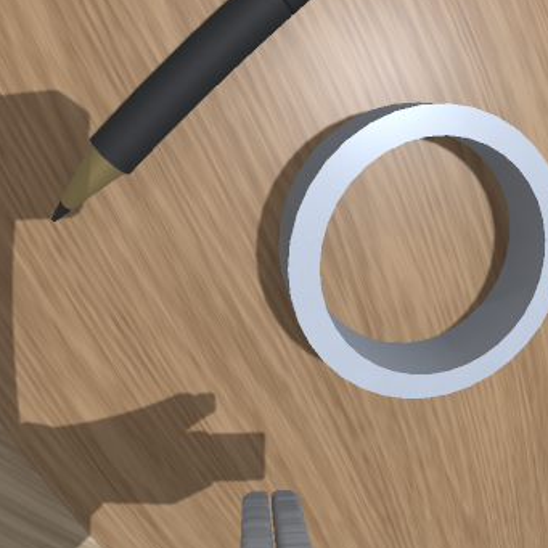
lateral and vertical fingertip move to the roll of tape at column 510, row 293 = Right 0.09 m, then up 0.03 m
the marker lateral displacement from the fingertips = Left 0.02 m
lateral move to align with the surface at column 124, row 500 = Left 0.05 m
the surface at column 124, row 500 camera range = 0.21 m
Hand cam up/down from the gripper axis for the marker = Up
